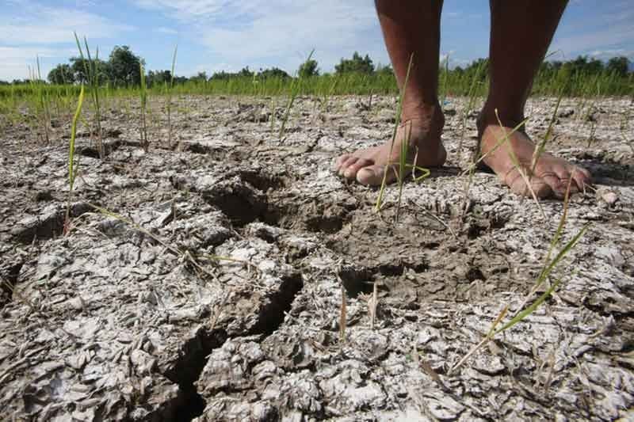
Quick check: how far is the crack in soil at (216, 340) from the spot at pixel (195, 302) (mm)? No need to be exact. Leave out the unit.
56
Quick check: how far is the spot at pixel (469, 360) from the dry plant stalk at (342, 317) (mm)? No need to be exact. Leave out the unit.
125
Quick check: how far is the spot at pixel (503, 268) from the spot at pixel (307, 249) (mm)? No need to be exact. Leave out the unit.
248
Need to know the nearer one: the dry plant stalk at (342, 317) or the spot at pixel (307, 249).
dry plant stalk at (342, 317)
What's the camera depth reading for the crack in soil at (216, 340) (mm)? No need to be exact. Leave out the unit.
436
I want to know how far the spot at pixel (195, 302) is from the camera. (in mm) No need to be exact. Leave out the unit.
470
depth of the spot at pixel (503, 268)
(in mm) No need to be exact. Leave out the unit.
532
